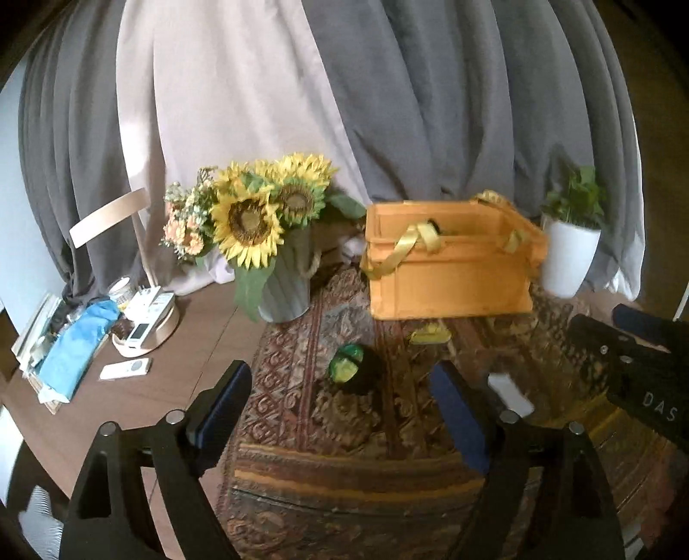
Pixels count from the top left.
(1) Estimate the distance between the camera and point <216, 437>.
Solution: About 0.072m from the camera.
(2) Depth of point <305, 281> from the viewer?
Solution: Maybe 0.440m.
(3) Which is nearest the camera out of point <472, 293> and point <357, 439>?
Solution: Point <357, 439> is closer.
(4) Along the viewing direction, how far away is point <280, 324>?
Solution: Its depth is about 0.453m.
(5) What's the distance to point <348, 153> from the camera position?
Solution: About 0.503m.
(6) Quick one: depth of point <174, 271>?
Solution: Estimated at 0.593m.
